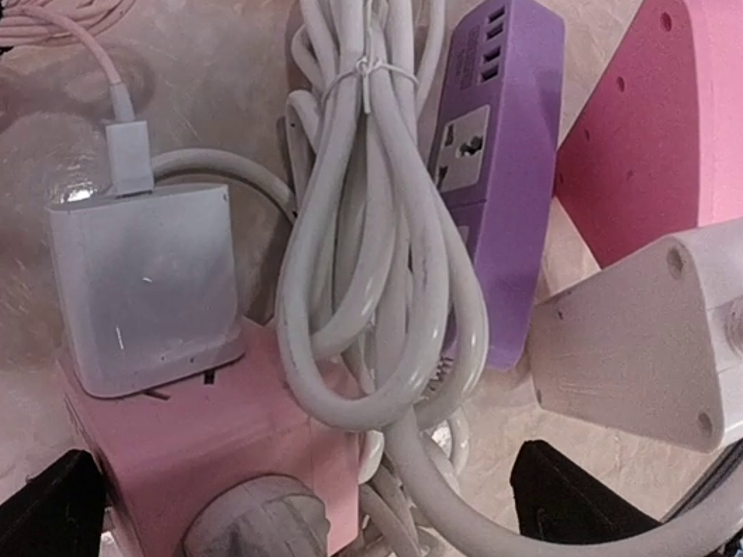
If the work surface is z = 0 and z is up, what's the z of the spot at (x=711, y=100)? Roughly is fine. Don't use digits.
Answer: twelve centimetres
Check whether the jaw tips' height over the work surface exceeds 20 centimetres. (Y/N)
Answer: N
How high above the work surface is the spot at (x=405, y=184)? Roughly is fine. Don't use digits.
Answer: nine centimetres
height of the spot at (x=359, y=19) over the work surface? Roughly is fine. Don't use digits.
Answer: six centimetres
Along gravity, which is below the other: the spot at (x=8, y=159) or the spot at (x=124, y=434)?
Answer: the spot at (x=8, y=159)
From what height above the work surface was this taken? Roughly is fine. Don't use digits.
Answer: eighteen centimetres
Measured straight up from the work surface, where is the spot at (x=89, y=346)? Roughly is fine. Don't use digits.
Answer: seven centimetres
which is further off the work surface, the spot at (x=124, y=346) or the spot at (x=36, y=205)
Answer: the spot at (x=124, y=346)
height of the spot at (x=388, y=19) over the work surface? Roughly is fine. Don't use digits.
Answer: six centimetres
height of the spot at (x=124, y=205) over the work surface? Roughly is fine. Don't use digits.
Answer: seven centimetres
